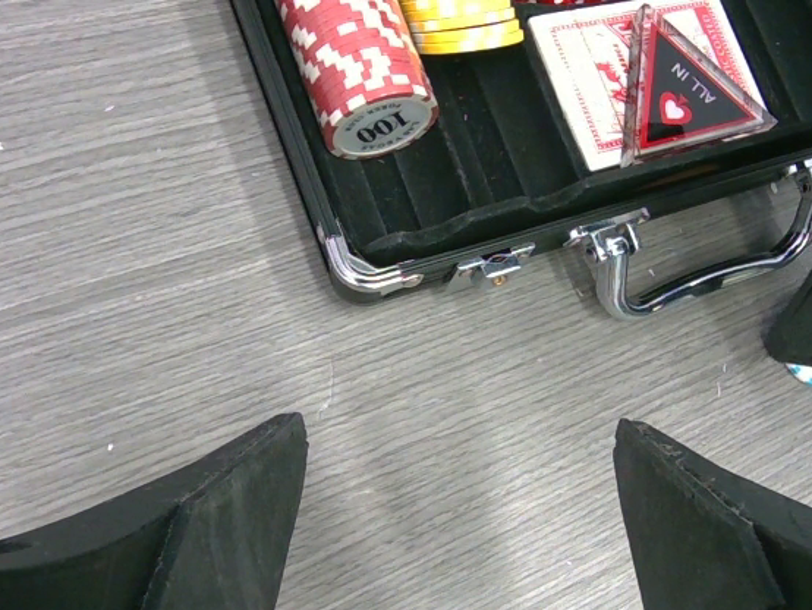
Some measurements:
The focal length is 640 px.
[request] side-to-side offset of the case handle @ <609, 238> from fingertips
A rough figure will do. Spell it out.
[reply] Right five centimetres
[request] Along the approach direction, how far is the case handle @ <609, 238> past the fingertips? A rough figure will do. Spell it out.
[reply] Nine centimetres
